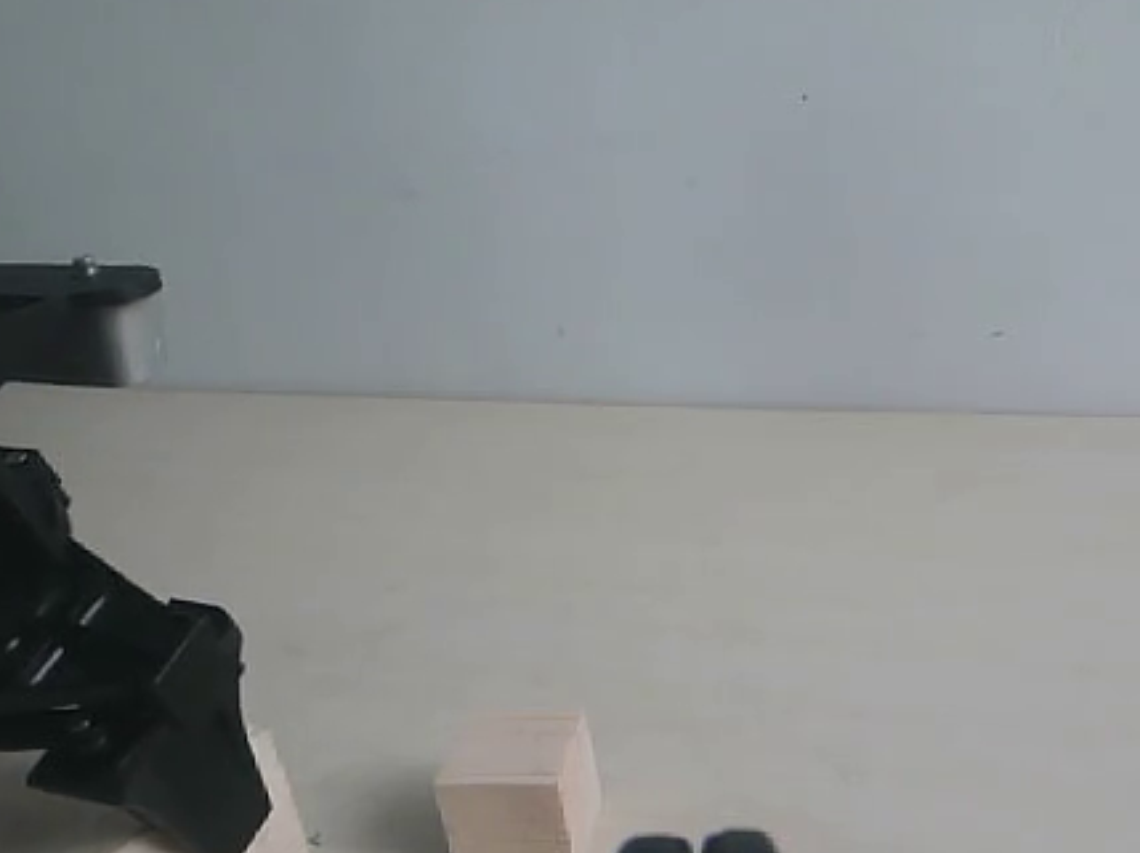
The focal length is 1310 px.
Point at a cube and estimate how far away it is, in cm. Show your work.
Pixel: (516, 790)
Endpoints: (437, 795), (599, 795)
Span in the image = 599 − 437 = 162 px
Real span ≈ 5.3 cm
Depth = focal length × real span / span in the image = 1310 × 5.3 / 162 = 42.9 cm
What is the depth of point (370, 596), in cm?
59.3
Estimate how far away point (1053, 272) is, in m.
0.652
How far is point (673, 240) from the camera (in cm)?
70.8
